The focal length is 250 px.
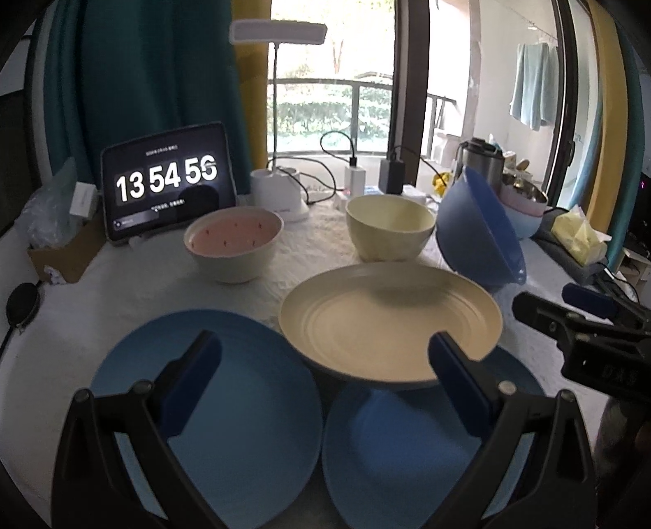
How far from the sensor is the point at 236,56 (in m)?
0.29

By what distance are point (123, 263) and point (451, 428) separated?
0.45m

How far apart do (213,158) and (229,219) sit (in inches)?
6.09

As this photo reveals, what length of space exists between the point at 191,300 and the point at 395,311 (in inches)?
8.61

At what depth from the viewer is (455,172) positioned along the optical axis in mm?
378

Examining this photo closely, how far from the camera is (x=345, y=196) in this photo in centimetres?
45.0

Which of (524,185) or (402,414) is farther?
(524,185)

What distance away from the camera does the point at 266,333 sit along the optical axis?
19.9 cm

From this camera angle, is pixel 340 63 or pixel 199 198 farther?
pixel 340 63

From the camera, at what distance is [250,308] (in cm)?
25.0

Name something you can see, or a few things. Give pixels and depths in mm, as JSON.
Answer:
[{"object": "cream plate", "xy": [381, 323], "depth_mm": 226}, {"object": "cream bowl", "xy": [390, 232], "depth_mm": 266}, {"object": "pink-lined bowl", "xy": [233, 245], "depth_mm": 325}, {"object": "tablet clock", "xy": [167, 183], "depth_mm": 349}]

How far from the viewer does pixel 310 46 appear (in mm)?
1364

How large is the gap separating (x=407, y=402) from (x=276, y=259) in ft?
0.76

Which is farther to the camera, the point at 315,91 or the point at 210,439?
the point at 315,91

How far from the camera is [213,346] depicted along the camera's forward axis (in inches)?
3.87

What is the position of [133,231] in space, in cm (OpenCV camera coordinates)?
(-31.8, -5.4, 32.6)

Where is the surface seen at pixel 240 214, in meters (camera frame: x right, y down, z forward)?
(-0.114, -0.068, 0.321)

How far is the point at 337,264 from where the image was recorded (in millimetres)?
319
